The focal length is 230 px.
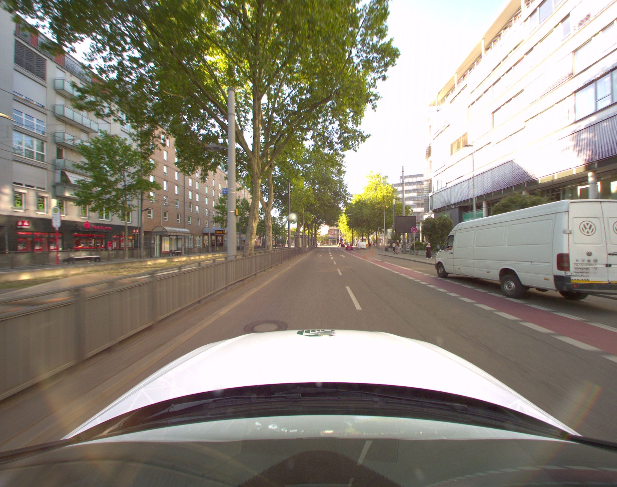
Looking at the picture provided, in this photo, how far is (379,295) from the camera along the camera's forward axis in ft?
22.9

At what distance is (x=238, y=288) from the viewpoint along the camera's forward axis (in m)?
7.21

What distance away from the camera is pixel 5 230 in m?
20.7

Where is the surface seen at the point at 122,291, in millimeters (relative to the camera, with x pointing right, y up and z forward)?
(-2846, -724, 3458)

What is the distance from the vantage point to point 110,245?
31009 mm

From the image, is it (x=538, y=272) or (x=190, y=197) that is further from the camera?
(x=190, y=197)

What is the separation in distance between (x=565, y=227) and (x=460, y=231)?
13.6 ft

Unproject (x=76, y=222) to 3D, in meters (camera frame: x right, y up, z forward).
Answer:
(-27.45, 2.23, 26.77)

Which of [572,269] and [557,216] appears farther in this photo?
[557,216]

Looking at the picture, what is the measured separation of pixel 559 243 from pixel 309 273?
9.14m

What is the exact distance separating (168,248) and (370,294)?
2584cm

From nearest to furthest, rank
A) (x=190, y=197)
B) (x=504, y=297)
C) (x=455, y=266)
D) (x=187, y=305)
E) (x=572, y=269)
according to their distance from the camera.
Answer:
(x=187, y=305)
(x=572, y=269)
(x=504, y=297)
(x=455, y=266)
(x=190, y=197)

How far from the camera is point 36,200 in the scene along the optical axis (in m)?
23.0

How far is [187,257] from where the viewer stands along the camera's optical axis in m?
23.6

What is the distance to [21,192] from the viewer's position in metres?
21.8

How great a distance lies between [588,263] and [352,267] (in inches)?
448

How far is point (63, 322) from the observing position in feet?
8.06

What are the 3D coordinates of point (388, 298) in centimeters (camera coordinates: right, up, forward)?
(221, -162, 677)

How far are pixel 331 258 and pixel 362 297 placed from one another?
679 inches

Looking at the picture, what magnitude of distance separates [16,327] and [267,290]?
605 centimetres

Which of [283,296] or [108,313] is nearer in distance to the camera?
[108,313]

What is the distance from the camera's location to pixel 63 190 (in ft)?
81.0

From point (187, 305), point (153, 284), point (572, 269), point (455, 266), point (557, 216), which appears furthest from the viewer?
point (455, 266)
